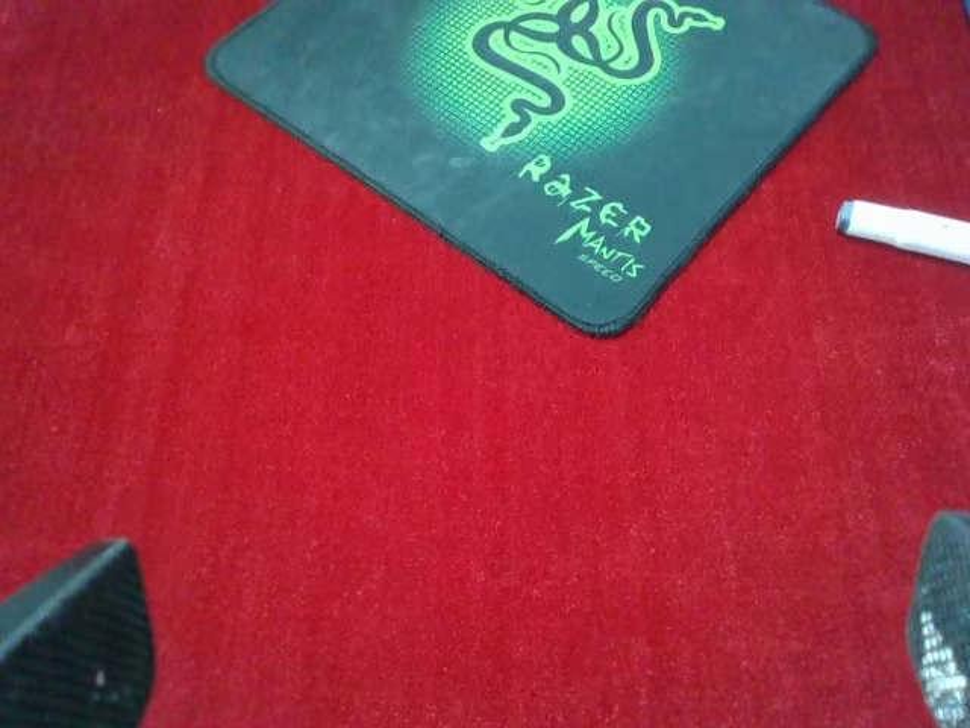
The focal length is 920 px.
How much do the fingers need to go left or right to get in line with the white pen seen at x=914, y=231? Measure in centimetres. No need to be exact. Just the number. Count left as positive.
-19
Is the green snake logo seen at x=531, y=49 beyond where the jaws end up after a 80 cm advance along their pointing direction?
No
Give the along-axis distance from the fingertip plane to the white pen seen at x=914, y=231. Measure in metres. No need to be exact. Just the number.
0.31
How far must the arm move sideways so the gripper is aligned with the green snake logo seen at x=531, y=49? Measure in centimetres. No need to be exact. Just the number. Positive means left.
-2
